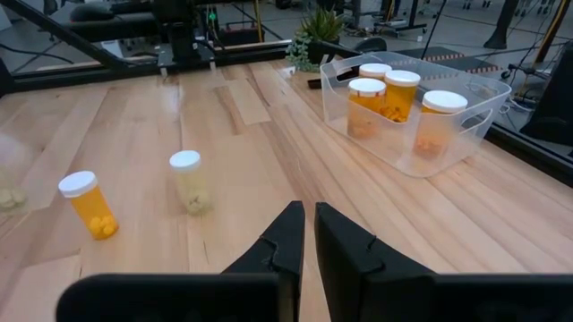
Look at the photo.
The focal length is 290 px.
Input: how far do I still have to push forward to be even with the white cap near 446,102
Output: 0.231 metres
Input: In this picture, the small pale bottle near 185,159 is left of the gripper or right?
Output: left
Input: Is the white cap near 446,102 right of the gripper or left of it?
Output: right
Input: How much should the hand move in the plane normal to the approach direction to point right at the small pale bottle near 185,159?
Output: 0.101 metres left, then 0.035 metres down
